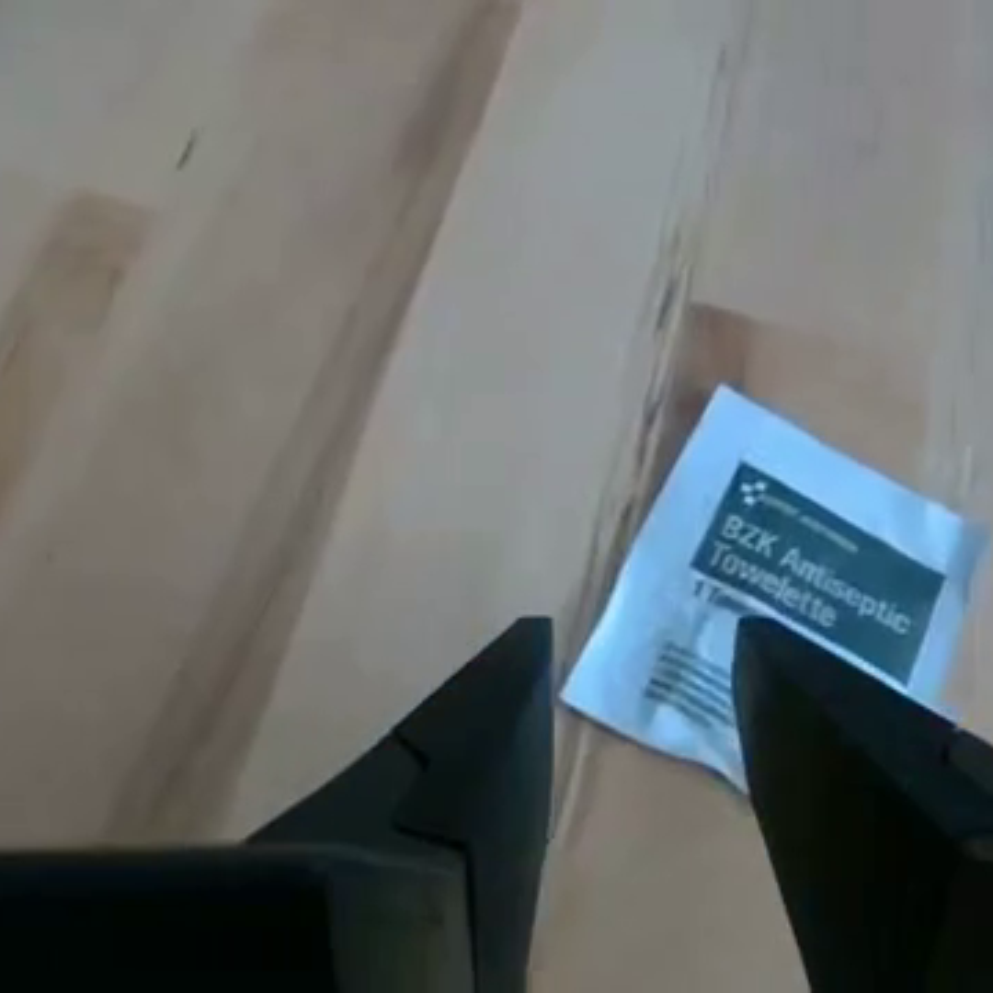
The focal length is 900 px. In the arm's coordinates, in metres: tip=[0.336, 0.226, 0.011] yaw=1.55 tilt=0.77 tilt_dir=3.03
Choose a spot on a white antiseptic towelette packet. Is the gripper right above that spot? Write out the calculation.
White antiseptic towelette packet: at (793, 586)
Spot straight below the gripper: (629, 681)
Error right in the image ≈ 0.025 m
Error up in the image ≈ 0.016 m
Image right, in the arm's axes = (cos(yaw), sin(yaw)) = (cos(1.55), sin(1.55)) = (0.021, 1.000)
Image up, in the arm's axes = (-sin(yaw), cos(yaw)) = (-1.000, 0.021)
Move = error right × image right + error up × image up = 0.025 × (0.021, 1.000) + 0.016 × (-1.000, 0.021) = (-0.015, 0.025) m
Target = tip + move = (0.336, 0.226) + (-0.015, 0.025) = (0.321, 0.251) m
Length of the move = √((-0.015)² + 0.025²) = 0.029 m
Lined up (within 0.02 m)? 0.029 ≥ 0.02, so no
